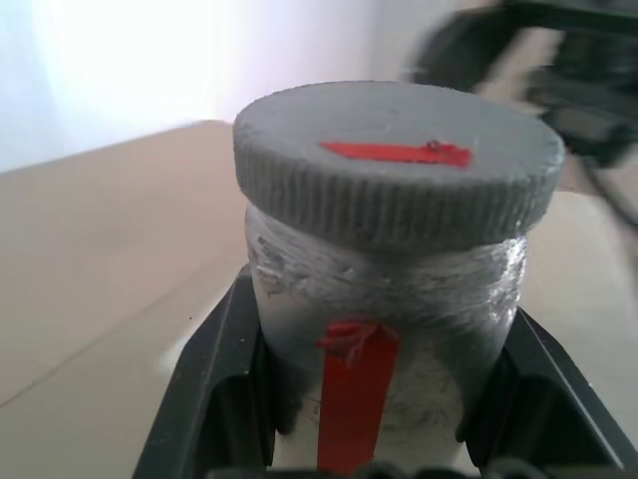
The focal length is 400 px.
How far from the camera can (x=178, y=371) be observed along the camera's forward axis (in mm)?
59

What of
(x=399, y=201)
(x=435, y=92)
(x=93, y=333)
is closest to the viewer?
(x=399, y=201)

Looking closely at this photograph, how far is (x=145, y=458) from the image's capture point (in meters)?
0.054

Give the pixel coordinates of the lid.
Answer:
(397,161)

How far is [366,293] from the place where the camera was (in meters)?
0.054

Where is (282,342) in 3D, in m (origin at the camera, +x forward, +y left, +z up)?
(0.060, 0.006, -0.016)

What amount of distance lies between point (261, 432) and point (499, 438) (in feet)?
0.130

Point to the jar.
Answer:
[385,349]

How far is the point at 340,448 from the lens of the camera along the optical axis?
0.064 metres

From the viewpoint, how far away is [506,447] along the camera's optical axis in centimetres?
6.4

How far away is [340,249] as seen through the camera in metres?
0.054

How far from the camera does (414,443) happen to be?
6.4 centimetres

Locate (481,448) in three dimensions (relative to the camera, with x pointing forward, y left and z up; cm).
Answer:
(6.8, -2.8, -3.6)

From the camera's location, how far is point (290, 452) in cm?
7.0

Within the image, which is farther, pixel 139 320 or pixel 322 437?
pixel 139 320

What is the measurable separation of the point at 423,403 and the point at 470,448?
0.065 feet

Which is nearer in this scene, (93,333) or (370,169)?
(370,169)

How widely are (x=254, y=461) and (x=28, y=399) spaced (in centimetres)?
24.2
